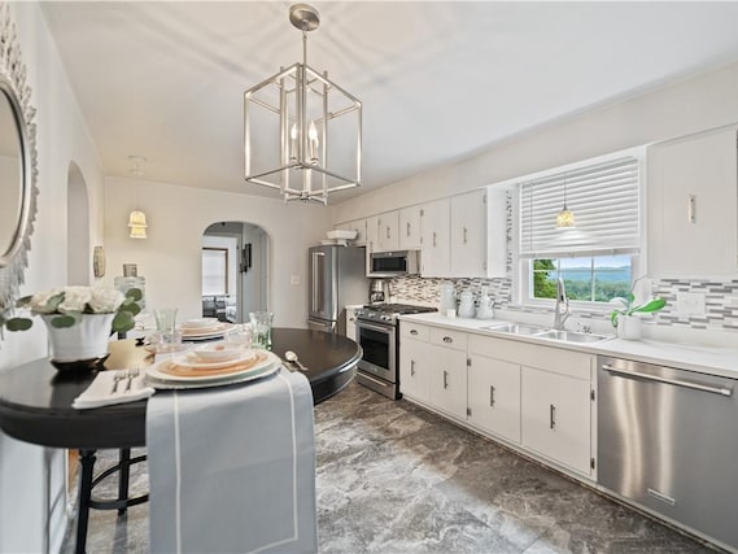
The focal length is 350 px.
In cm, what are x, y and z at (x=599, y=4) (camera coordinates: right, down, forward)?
(99, -117, 151)

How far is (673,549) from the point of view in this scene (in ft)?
5.60

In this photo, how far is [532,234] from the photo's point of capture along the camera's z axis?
10.6 ft

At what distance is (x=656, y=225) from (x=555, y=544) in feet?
6.22

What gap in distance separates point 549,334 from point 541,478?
103cm

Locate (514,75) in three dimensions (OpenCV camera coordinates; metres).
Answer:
(0.84, -1.16, 2.03)

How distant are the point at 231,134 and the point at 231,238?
6493mm

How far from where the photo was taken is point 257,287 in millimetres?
6654

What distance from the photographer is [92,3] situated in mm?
1541

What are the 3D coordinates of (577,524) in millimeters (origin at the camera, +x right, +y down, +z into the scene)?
(1123, 1331, 1891)

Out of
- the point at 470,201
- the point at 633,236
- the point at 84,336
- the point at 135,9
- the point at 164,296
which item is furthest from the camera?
the point at 164,296

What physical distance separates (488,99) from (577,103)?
2.03ft

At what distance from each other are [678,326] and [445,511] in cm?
188

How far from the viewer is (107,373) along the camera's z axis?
1.11 metres

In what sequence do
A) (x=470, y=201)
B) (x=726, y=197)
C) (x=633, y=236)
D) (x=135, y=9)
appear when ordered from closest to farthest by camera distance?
(x=135, y=9), (x=726, y=197), (x=633, y=236), (x=470, y=201)

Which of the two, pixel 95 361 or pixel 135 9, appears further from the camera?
pixel 135 9

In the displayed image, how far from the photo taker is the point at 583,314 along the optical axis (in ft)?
9.10

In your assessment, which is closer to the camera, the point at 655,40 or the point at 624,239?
the point at 655,40

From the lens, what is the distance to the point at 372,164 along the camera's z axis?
372 cm

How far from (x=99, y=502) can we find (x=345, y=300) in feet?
11.5

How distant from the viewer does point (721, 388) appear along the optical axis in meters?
1.64

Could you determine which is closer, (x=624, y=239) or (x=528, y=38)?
(x=528, y=38)

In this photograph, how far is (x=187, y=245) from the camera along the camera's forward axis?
15.4 ft
